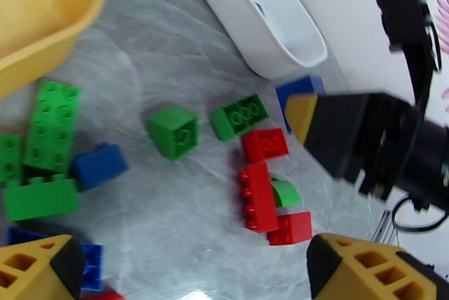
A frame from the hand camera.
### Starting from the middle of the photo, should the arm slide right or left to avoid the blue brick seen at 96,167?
Right

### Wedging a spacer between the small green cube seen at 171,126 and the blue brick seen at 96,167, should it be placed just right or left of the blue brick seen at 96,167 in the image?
Right

